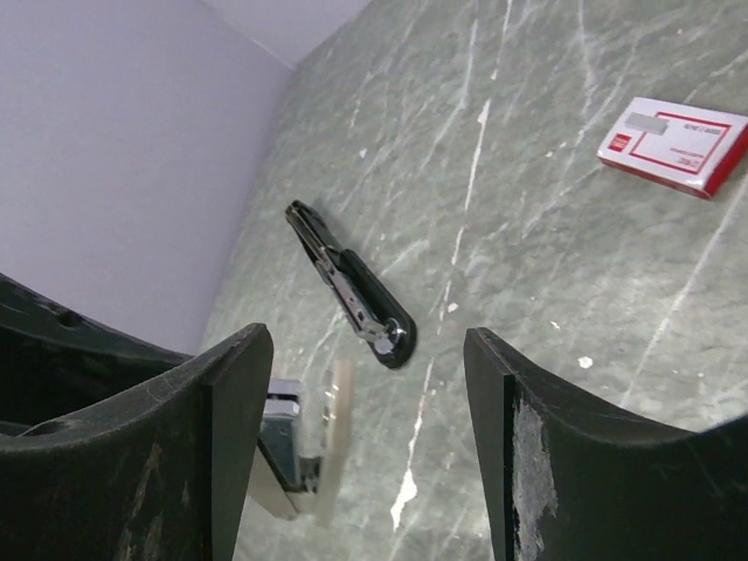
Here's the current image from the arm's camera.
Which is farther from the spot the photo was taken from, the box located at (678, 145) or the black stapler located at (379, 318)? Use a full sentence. Comparing how far the box located at (678, 145) and the black stapler located at (379, 318) are from the camera, the farther is the black stapler.
